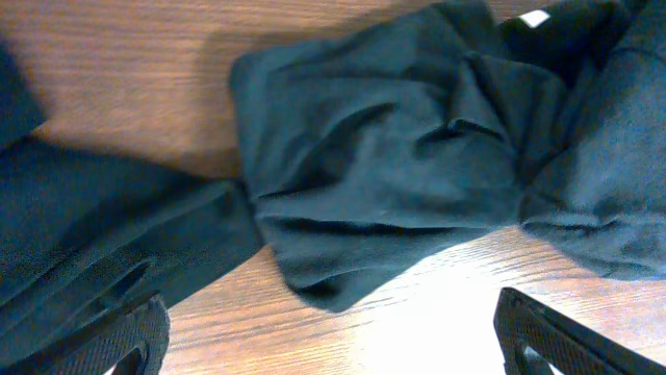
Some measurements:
Report the depth value at the surface at (144,267). (Unit: cm)
18.5
If I'm looking through this camera, how far away is the surface at (394,170) in cm?
20.7
Let me know the depth of the surface at (78,319). (Unit: cm)
17.9
Tell me the distance from the viewpoint to the surface at (187,85). (Unit: cm)
20.5
Please determine how far apart the surface at (144,267) and the surface at (78,319) are. (Unit: cm)
4.2
Quick one: depth of the surface at (310,239) in cm?
20.3
How far from the camera would you say the surface at (110,325) is in cm?
7.2
